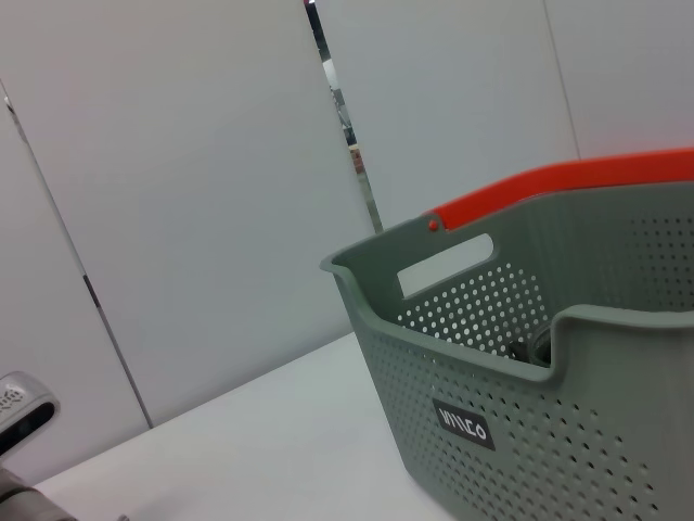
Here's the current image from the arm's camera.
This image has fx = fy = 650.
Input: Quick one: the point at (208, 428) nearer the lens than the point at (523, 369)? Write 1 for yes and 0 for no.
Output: 0
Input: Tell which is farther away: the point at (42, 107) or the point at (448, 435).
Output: the point at (42, 107)
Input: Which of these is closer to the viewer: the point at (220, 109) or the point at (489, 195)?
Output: the point at (489, 195)
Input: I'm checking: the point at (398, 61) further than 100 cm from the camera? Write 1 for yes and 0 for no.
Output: 0
